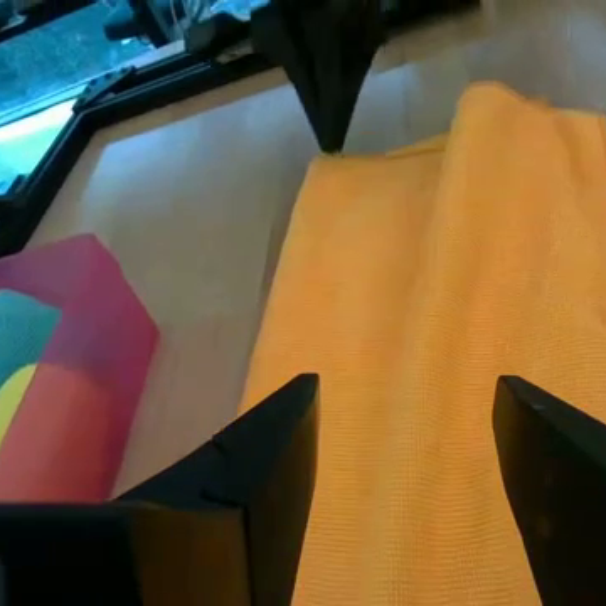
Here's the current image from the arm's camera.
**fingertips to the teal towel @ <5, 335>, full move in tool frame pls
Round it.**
Move the gripper 21 cm to the left, 6 cm down and 17 cm forward.

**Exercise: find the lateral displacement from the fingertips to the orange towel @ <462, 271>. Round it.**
4 cm to the right or so.

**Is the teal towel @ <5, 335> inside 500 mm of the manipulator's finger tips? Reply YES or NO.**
YES.

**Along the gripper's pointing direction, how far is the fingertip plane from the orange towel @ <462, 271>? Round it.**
Something like 16 cm.

